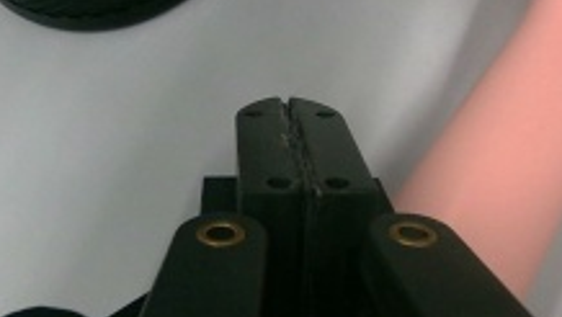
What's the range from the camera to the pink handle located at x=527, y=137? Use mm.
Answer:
93 mm
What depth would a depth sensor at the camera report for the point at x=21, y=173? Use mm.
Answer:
131 mm
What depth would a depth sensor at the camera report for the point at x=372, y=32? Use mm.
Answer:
128 mm
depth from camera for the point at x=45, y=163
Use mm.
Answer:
131 mm
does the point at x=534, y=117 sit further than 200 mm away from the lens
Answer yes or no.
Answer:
No
